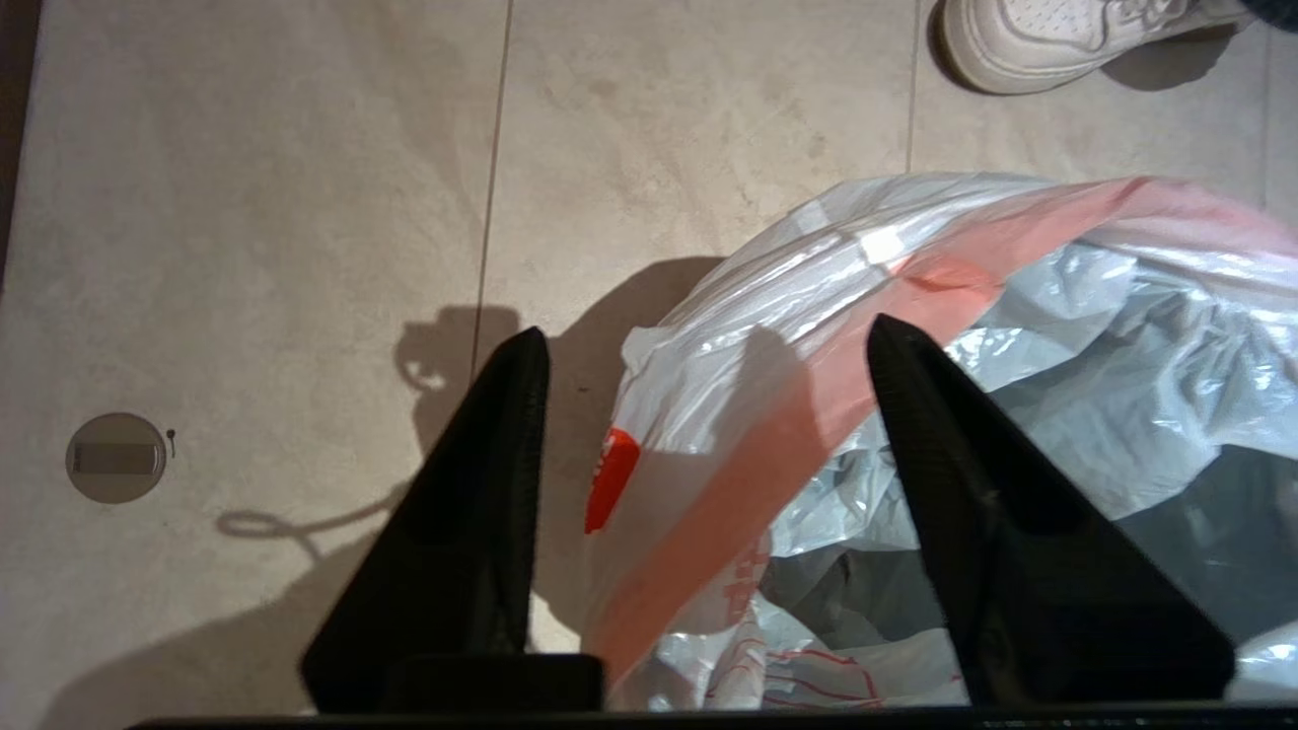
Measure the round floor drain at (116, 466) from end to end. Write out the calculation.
Real size ≈ 6.3 cm
Edges: (116, 413), (116, 503)
Size in the image = 503 - 413 = 90 px
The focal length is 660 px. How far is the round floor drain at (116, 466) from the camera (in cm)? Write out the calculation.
Depth = focal length * real size / size in the image = 660 * 6.3 / 90 = 46.2 cm
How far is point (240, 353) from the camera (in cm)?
47.3
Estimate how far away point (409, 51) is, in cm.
48.4
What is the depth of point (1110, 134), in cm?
53.6
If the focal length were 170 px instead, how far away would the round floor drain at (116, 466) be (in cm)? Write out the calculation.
Depth = focal length * real size / size in the image = 170 * 6.3 / 90 = 11.9 cm
